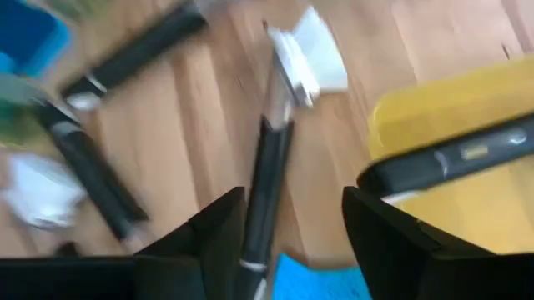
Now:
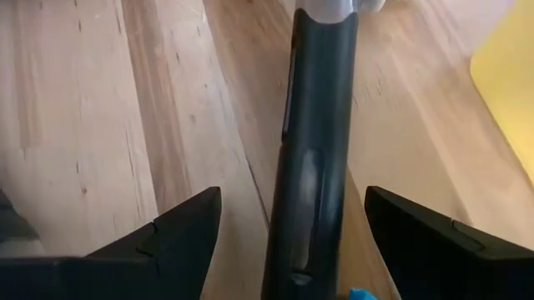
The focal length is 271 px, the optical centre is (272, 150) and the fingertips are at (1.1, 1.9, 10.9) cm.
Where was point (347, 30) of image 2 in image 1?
[284, 135]
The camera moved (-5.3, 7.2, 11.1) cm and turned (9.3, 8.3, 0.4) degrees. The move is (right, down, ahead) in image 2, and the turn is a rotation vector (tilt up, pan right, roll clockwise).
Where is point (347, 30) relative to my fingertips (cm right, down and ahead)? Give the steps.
In image 1: (284, 135)
Lens distortion: small
With the camera's turn undone = (284, 135) rotated by (-9.3, -8.3, -0.4) degrees = (245, 179)
Disparity in y = 179 - 30 = 149 px
Pixels from centre = 179 - 150 = 29 px
Depth = (focal length × move down - pixels from centre × move ahead) / disparity = (271 × 7.2 - 29 × 11.1) / 149 = (1951.2 - 321.9) / 149 = 1629.3 / 149 = 10.9 cm
Right of the camera = (x - centre x) × depth / focal length = (347 - 272) × 10.9 / 271 = 3.0 cm
Down from the camera = (y - centre y) × depth / focal length = (30 - 150) × 10.9 / 271 = -4.8 cm
From the fingertips = (right, down, depth) - fingertips = (3.0, -4.8, 10.9) - (1.1, 1.9, 10.9) = (1.9, -6.7, 0.0) cm
Between the fingers? no
